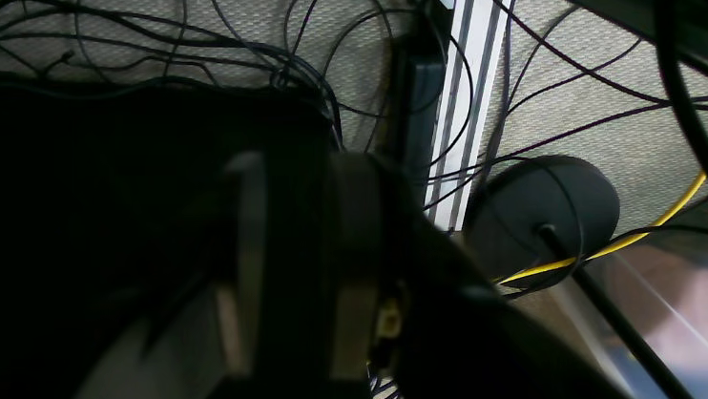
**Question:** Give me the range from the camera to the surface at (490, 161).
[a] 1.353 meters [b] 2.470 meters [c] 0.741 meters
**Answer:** c

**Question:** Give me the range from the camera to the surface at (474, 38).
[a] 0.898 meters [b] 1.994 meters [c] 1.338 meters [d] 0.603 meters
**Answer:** d

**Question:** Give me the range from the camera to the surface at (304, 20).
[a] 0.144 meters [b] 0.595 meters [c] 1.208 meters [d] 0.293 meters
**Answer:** b

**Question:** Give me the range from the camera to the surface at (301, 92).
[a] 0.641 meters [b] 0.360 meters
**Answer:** a

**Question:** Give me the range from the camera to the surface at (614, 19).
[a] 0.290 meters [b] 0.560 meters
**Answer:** a

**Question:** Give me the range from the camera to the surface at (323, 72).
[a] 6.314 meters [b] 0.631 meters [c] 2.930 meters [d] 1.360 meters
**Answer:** b

